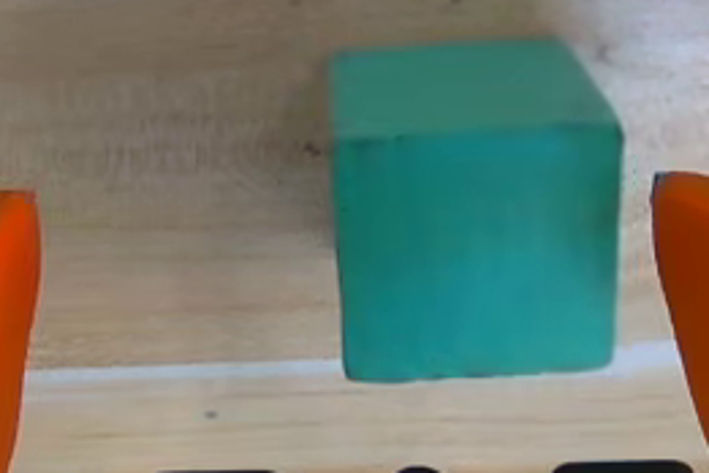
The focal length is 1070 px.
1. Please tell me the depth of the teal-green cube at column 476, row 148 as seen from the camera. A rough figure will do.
That's 14cm.
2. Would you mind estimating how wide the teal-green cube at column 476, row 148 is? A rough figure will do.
4cm or so.
